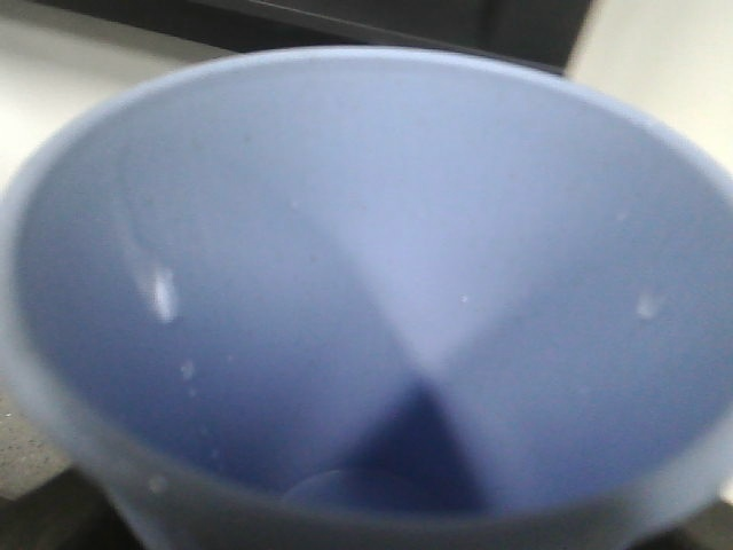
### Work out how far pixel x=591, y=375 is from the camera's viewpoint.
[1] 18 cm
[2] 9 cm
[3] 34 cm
2

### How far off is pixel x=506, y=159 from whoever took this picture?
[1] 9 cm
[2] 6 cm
1

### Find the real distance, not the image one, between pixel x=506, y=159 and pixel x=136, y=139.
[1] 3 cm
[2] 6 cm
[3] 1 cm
2

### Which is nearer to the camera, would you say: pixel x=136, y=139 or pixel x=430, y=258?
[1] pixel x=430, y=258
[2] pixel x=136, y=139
2

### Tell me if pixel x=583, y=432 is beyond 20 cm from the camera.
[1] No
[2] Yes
1

